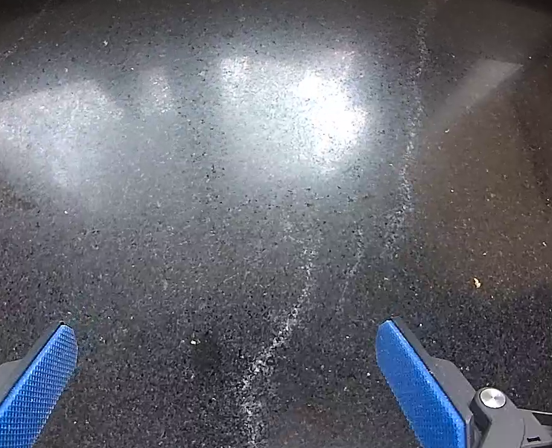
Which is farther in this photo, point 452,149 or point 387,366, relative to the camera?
point 452,149

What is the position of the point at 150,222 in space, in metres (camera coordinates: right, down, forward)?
(-0.060, -0.001, 0.170)

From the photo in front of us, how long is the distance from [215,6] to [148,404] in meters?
0.23

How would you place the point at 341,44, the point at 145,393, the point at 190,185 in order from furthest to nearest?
the point at 341,44
the point at 190,185
the point at 145,393

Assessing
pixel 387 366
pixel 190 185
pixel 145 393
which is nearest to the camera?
pixel 387 366

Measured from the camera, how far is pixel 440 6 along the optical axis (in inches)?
9.43

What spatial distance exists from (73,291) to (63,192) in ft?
0.17

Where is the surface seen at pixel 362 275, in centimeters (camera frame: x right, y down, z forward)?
(4.3, 2.5, 17.6)

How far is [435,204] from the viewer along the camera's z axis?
7.52 inches

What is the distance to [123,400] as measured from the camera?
147mm

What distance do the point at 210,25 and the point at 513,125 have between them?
0.706 feet

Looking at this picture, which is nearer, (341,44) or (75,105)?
(75,105)

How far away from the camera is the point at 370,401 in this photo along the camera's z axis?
0.528 ft

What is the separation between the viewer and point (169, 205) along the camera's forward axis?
17.4cm

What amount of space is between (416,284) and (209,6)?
0.21 metres

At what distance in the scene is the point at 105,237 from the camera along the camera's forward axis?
6.52 inches

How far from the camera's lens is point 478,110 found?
214 mm

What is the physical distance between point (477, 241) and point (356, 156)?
0.280ft

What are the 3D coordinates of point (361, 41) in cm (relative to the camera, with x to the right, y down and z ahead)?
(5.9, -11.6, 21.5)

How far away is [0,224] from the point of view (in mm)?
159

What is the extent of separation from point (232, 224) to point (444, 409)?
126 mm

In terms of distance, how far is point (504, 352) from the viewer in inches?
6.88

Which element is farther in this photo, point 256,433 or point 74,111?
point 74,111
